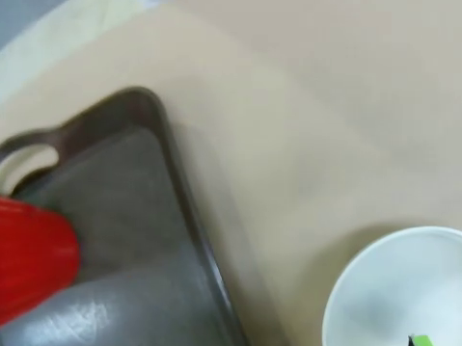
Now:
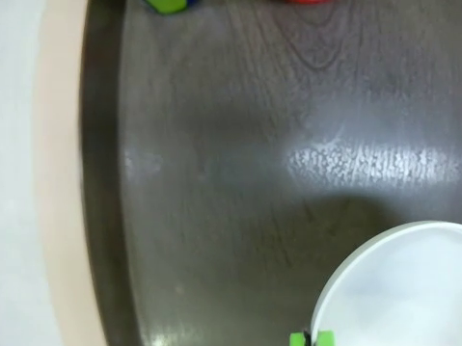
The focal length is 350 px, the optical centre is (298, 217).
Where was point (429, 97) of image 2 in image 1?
[173, 338]
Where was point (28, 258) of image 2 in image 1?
out of view
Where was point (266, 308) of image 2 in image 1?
out of view
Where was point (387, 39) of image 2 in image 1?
[121, 298]
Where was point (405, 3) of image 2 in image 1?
[123, 254]
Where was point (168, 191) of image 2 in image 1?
out of view
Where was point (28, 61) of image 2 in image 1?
out of view
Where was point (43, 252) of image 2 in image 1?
out of view
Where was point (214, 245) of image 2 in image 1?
out of view
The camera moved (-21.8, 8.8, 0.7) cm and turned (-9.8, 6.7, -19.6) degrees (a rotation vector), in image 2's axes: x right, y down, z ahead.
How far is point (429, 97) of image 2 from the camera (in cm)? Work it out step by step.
In image 1: (173, 338)
Lens distortion: too large to triangulate
Depth: about 21.4 cm
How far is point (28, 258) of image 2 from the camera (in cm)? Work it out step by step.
In image 1: out of view, so can't triangulate
Depth: about 23.1 cm
